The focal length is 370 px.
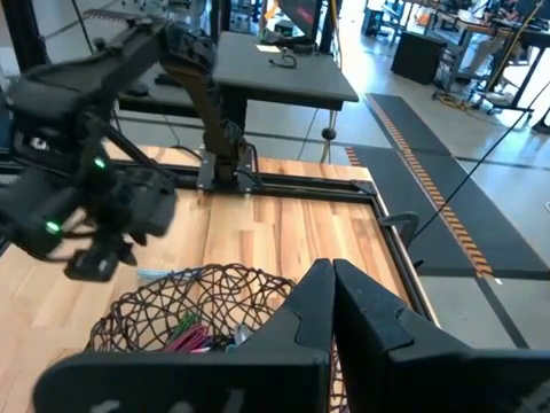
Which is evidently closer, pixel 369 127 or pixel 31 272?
pixel 31 272

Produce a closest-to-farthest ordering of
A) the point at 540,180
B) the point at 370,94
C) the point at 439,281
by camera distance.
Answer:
the point at 439,281 → the point at 540,180 → the point at 370,94

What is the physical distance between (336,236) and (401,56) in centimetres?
527.7

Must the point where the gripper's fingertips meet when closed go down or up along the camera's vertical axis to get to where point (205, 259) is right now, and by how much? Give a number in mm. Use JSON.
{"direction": "down", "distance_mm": 82}

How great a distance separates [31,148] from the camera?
380 millimetres

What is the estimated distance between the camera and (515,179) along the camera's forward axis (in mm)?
3158

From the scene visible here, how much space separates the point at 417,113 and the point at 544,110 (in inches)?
75.67

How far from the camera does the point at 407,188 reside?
2.73 m

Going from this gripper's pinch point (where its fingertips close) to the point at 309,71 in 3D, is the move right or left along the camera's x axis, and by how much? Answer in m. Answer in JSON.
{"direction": "right", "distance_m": 0.106}

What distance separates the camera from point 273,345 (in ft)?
0.20

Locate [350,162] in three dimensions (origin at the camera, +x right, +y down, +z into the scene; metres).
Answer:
(0.602, -0.351, 2.938)

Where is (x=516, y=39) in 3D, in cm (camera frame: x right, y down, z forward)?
(285.8, -197.7, 419.5)

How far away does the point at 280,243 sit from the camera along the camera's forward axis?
2.543 ft

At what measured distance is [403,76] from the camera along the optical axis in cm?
535.0

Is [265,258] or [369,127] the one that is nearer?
[265,258]

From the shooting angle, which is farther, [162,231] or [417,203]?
[417,203]

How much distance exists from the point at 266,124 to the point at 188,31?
2.81m

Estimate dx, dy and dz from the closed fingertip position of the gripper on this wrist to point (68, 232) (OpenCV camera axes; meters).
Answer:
(-0.237, 0.008, 0.299)

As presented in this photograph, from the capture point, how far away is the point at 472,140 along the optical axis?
12.307ft

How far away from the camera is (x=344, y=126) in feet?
11.48

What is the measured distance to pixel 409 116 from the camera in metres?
4.01

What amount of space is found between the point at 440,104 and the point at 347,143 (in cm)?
209.5

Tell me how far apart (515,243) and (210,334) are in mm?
2470

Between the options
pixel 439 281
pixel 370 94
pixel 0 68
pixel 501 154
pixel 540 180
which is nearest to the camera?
pixel 0 68

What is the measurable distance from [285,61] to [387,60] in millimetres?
5199

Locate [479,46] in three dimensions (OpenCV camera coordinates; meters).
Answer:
(2.746, -2.146, 4.792)

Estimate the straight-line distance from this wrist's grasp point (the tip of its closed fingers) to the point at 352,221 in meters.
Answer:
0.78
